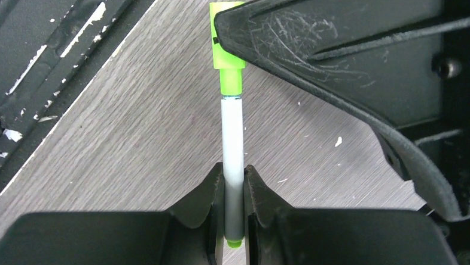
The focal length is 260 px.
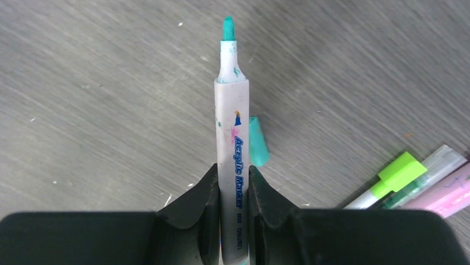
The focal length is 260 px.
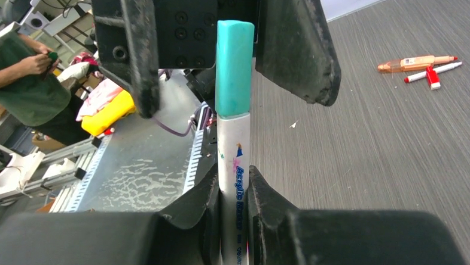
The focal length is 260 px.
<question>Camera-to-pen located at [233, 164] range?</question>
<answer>From the lens, the pen located at [233, 164] is about 9.7cm away.</answer>
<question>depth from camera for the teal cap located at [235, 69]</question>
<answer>The distance between the lens and the teal cap located at [235, 69] is 8.3cm.</answer>
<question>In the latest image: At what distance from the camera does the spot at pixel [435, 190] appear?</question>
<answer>The estimated depth of the spot at pixel [435, 190] from the camera is 32.3cm.</answer>
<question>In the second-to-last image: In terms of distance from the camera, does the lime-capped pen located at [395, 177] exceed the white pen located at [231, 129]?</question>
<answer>yep</answer>
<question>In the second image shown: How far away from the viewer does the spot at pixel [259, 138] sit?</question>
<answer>The spot at pixel [259, 138] sits 15.9cm from the camera.</answer>
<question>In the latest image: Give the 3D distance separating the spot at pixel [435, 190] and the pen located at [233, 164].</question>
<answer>A straight line from the spot at pixel [435, 190] to the pen located at [233, 164] would be 34.9cm long.</answer>
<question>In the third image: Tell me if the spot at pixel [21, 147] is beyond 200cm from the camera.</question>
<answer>yep</answer>
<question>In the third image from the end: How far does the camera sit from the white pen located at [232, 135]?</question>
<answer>The white pen located at [232, 135] has a depth from the camera of 10.9cm.</answer>
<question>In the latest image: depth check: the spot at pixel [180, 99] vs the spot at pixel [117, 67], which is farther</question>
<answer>Seen from the camera, of the spot at pixel [180, 99] and the spot at pixel [117, 67] the further one is the spot at pixel [180, 99].</answer>
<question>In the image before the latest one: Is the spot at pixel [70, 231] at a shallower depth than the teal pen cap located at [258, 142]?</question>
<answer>yep</answer>
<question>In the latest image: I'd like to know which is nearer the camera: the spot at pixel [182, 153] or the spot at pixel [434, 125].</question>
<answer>Looking at the spot at pixel [182, 153] and the spot at pixel [434, 125], the camera sits closer to the spot at pixel [434, 125].</answer>
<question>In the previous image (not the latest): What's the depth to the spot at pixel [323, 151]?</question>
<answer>Measured from the camera, the spot at pixel [323, 151] is 17.0cm away.</answer>
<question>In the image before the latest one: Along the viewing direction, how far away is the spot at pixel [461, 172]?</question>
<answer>Relative to the camera, the spot at pixel [461, 172] sits at a depth of 16.0cm.</answer>
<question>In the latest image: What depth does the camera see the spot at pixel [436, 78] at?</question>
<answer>The distance from the camera to the spot at pixel [436, 78] is 40.7cm.</answer>
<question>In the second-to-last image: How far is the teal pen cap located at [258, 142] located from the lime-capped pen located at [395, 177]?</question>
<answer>Going straight from the teal pen cap located at [258, 142] to the lime-capped pen located at [395, 177] covers 9.2cm.</answer>
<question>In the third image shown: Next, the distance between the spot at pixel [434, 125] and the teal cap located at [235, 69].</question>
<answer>From the spot at pixel [434, 125] to the teal cap located at [235, 69] it is 41.5cm.</answer>
